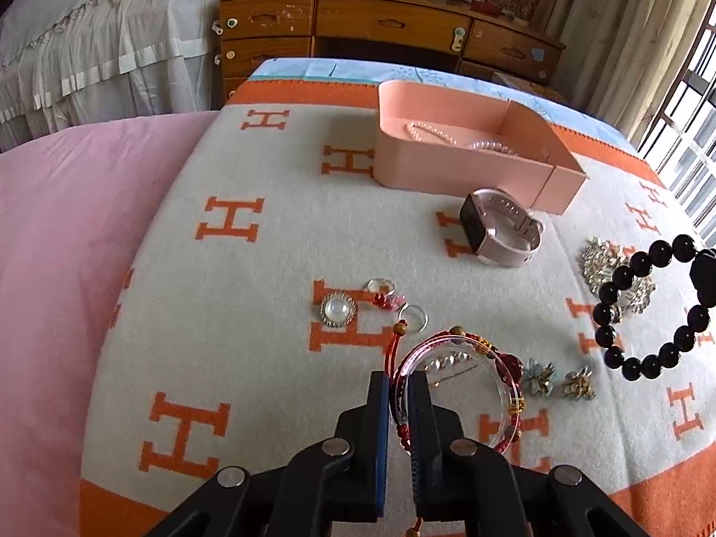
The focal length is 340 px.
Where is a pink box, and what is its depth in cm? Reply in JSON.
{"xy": [404, 157], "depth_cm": 22.9}
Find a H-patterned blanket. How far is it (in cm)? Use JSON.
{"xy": [262, 288], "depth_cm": 18.8}
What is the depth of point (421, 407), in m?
0.092
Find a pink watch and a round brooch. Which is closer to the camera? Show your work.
Pink watch: at (503, 228), depth ≈ 24.9 cm
Round brooch: at (337, 310), depth ≈ 18.5 cm
Depths: 18.5 < 24.9
Closer: round brooch
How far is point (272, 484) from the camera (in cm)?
6.4
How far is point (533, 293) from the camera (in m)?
0.218
